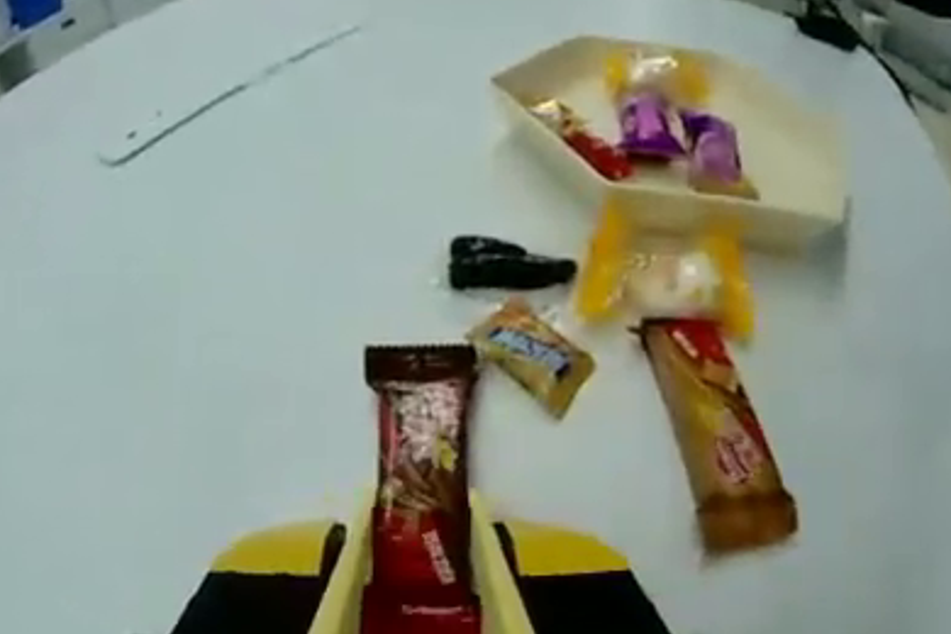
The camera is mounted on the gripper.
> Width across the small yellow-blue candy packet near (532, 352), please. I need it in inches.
approximately 0.9 in
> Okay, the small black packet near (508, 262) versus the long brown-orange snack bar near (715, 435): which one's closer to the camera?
the long brown-orange snack bar
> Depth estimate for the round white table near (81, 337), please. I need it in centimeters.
approximately 20.7 cm
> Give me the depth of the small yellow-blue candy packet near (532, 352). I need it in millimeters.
approximately 169 mm
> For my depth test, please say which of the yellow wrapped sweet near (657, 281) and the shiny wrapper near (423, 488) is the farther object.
the yellow wrapped sweet
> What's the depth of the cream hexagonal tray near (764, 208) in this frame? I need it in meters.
approximately 0.174 m
